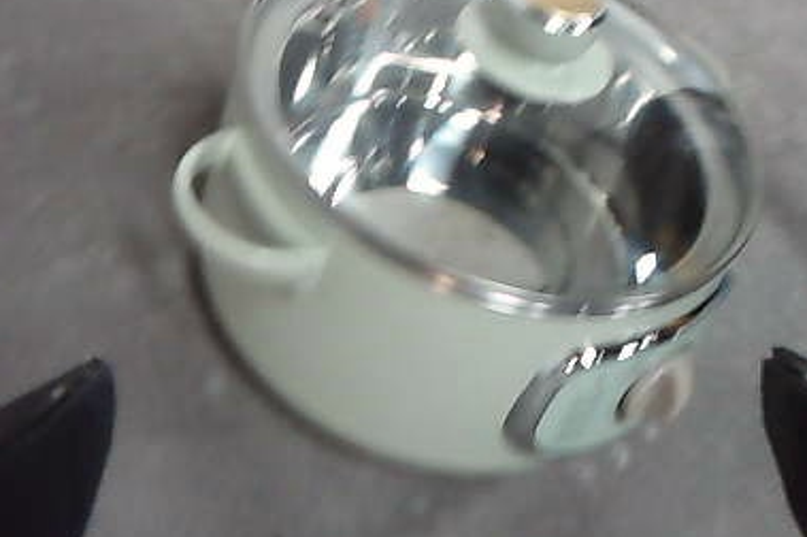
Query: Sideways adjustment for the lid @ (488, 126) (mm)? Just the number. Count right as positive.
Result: 26
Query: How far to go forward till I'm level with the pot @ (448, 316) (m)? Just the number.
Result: 0.202
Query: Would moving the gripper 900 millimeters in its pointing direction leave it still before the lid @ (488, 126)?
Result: No
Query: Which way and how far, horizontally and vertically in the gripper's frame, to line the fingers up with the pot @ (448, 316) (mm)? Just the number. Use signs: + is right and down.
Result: (3, 96)
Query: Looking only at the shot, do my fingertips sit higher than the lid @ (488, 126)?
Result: No
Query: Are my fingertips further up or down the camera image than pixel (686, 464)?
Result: Up
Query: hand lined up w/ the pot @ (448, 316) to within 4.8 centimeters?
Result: No
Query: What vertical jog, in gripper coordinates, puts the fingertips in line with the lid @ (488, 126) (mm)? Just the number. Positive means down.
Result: 78
